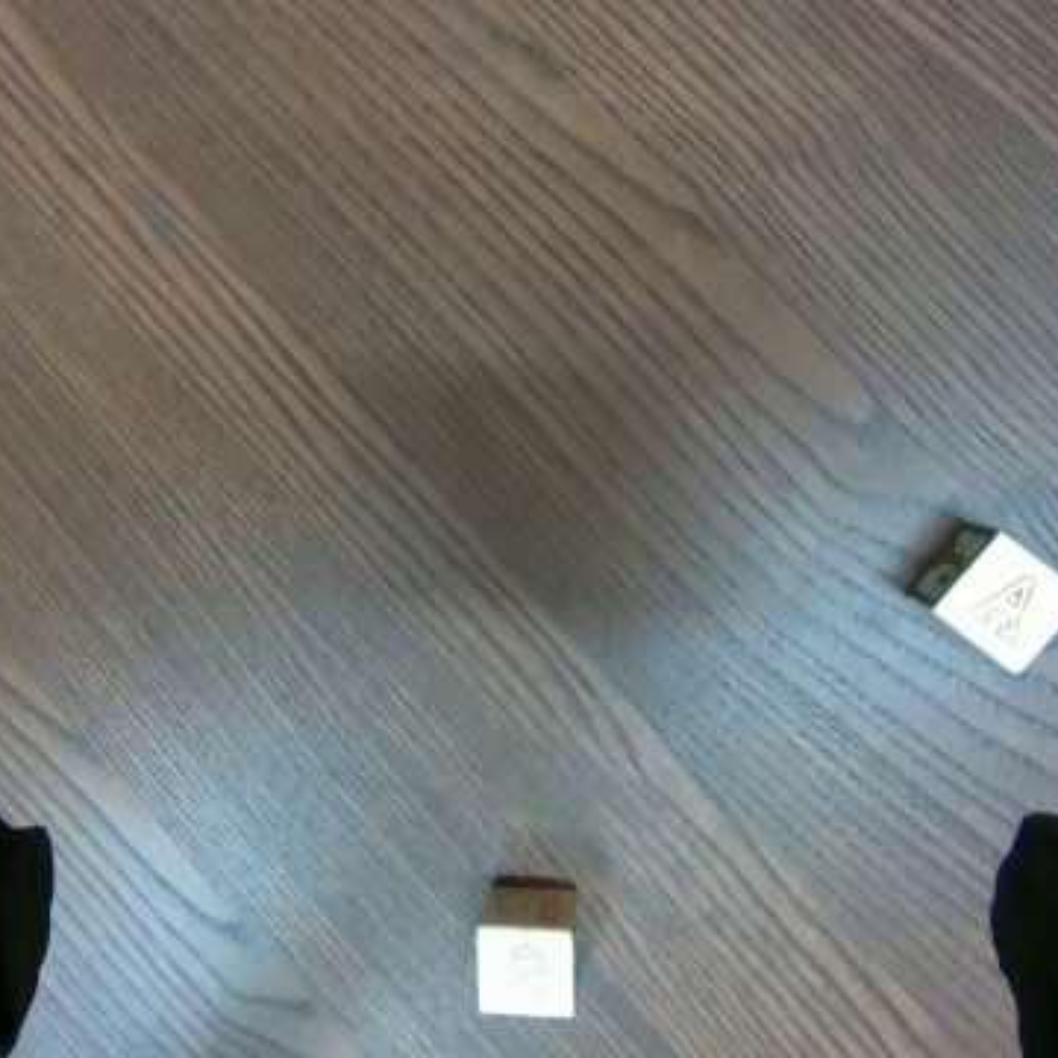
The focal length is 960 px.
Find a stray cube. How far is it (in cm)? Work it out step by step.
Position in the image: (524, 936)
Edges: (477, 950), (571, 950)
Span in pixels = 571 - 477 = 94 px
True span ~ 3.0 cm
Depth = focal length * true span / span in pixels = 960 * 3.0 / 94 = 30.6 cm
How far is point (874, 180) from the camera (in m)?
0.291
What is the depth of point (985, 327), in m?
0.290
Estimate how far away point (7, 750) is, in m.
0.355
